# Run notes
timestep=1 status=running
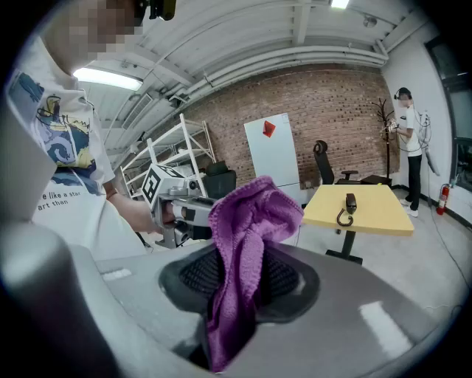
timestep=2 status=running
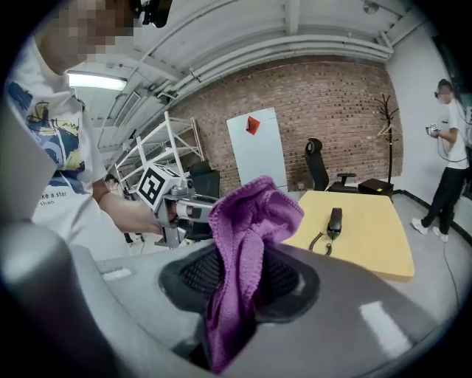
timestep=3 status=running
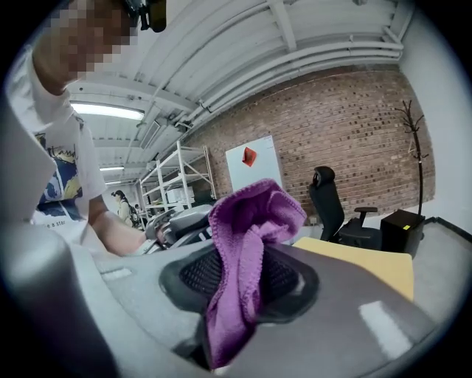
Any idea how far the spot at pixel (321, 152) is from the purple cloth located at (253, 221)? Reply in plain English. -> Somewhere around 1.54 m.
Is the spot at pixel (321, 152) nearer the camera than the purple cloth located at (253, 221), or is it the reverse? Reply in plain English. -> Going with the purple cloth located at (253, 221).
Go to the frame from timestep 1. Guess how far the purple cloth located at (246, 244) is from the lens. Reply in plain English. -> It's 0.09 m away.
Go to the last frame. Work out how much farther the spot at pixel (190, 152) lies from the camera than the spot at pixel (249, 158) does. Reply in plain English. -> The gap is 0.76 m.
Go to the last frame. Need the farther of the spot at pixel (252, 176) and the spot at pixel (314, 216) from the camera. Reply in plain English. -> The spot at pixel (314, 216) is further away.
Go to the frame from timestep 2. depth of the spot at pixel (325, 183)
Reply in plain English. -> Around 1.13 m.
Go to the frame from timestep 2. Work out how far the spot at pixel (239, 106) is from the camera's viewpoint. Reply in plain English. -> Roughly 1.49 m from the viewpoint.
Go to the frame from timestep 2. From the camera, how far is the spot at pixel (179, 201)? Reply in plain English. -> The depth is 0.16 m.
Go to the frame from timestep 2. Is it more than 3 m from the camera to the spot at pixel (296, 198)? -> no
